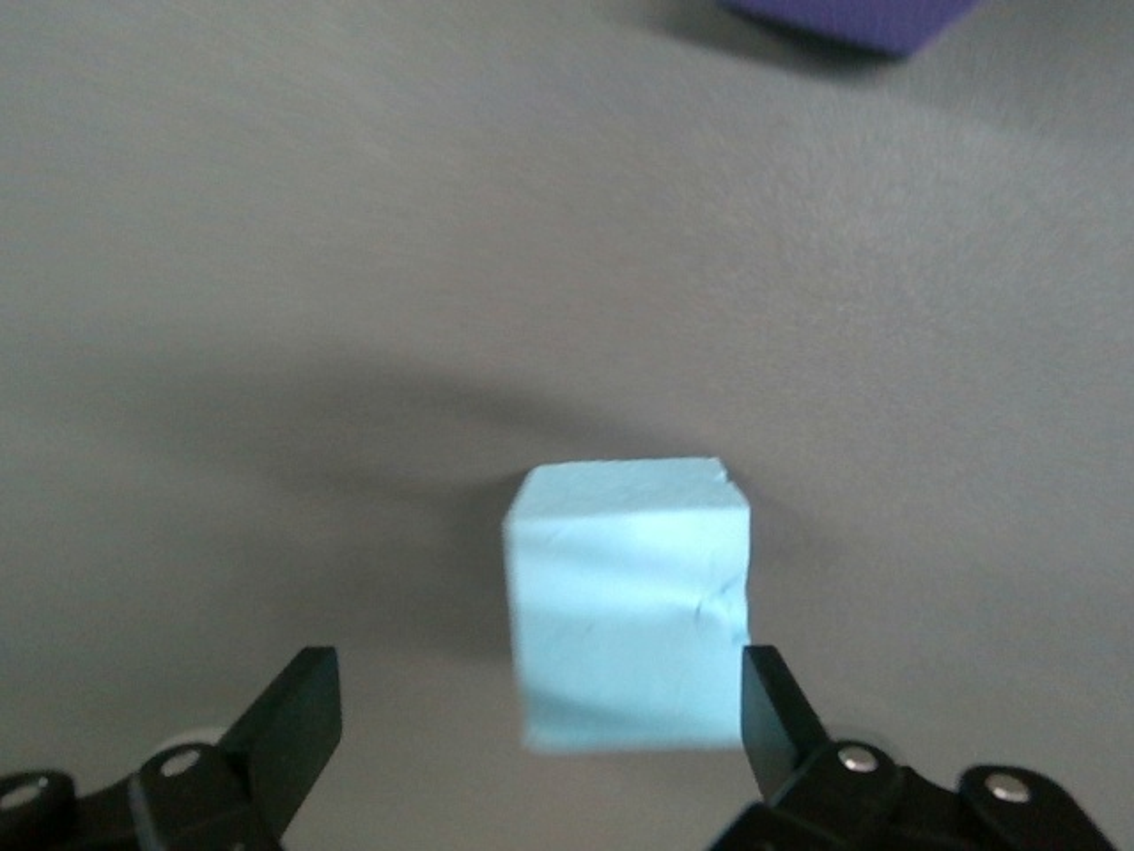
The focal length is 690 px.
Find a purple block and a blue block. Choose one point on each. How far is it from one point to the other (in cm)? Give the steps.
Purple block: at (899, 27), depth ≈ 18.2 cm
Blue block: at (624, 550), depth ≈ 16.5 cm
Gap in the image plane ≈ 15.6 cm
Depth gap = 18.2 - 16.5 = 1.7 cm
Total distance = √(gap in the image plane² + depth gap²) = √(15.6² + 1.7²) = 15.7 cm
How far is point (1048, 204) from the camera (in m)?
0.205
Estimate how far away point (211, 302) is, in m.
0.225
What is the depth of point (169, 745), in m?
0.257
